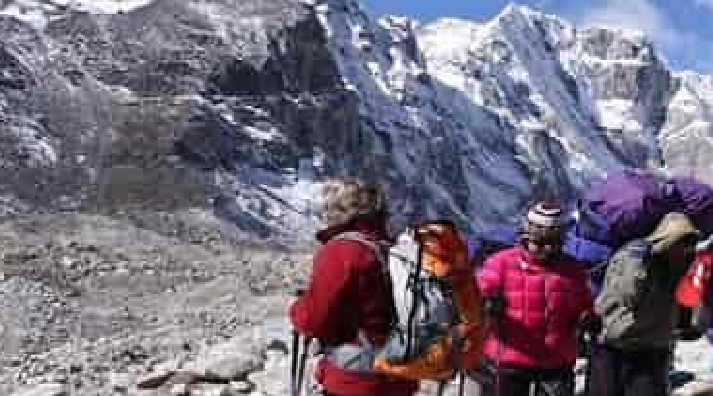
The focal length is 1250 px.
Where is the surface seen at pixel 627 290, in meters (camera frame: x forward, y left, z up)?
(8.12, -1.79, -0.62)

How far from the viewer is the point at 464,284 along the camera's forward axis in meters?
6.18

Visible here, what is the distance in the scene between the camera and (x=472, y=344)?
615 cm

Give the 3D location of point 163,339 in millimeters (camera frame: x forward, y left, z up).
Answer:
(22511, 3300, -2460)

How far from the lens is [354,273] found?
6047 millimetres

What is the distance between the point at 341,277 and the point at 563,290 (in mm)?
2636

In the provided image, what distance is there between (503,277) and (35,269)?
2835cm

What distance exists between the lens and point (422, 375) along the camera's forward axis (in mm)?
5984

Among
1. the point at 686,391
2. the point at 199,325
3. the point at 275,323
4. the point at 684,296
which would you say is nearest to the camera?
the point at 684,296

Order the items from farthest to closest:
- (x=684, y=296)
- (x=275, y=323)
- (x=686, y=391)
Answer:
(x=275, y=323) → (x=686, y=391) → (x=684, y=296)

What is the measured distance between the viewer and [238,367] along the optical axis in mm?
15241

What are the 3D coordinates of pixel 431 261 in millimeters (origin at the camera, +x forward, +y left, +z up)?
(6096, -369, -311)

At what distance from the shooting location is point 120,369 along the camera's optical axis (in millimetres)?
19762

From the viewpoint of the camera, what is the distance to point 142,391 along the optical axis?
615 inches

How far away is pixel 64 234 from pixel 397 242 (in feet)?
139

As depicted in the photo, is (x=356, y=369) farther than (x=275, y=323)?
No

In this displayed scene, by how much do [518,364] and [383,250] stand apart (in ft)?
8.03

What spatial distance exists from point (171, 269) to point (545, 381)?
93.7ft

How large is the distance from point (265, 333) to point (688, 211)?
977cm

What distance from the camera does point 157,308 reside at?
29.9m

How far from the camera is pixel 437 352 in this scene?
5.98 metres

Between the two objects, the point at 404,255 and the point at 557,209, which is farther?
the point at 557,209

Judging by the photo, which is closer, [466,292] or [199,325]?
[466,292]
